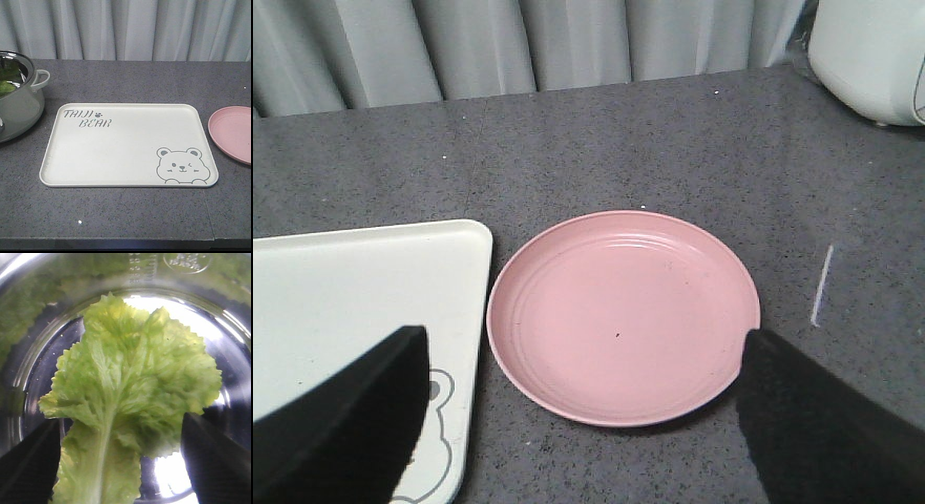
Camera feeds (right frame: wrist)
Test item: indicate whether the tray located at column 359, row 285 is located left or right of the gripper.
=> left
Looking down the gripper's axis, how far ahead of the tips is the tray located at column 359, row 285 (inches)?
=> about 12.2 in
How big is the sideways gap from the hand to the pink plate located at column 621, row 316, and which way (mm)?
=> right 27 mm
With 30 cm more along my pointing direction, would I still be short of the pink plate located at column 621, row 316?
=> no
